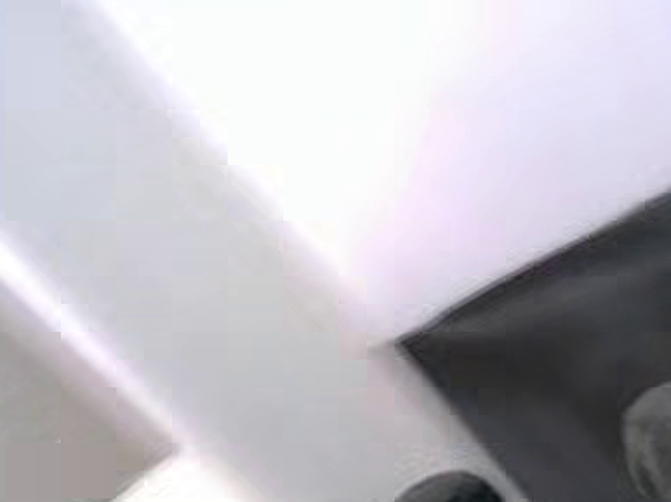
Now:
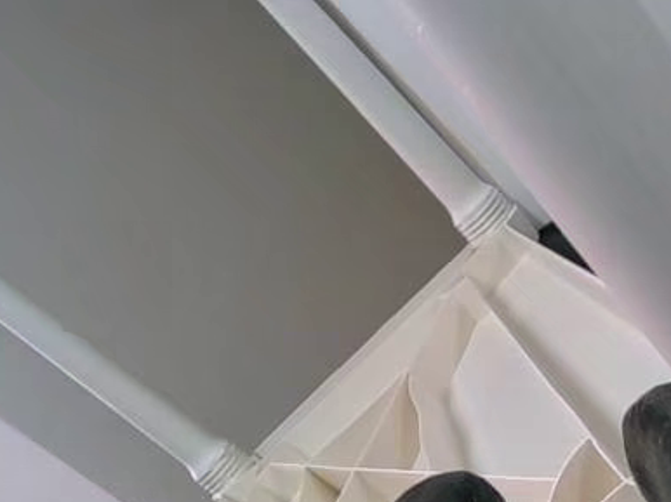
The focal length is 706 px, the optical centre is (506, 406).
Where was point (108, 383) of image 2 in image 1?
out of view
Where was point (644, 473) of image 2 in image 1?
on the gripper
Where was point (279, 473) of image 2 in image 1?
out of view
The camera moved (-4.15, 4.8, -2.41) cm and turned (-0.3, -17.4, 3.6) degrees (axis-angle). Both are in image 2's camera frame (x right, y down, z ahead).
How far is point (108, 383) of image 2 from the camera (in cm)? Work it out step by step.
In image 1: out of view, so can't triangulate
Estimated depth ~ 55.3 cm
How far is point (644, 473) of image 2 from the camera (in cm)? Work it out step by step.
In image 1: it moves with the camera, so can't triangulate
Estimated depth ~ 10.1 cm
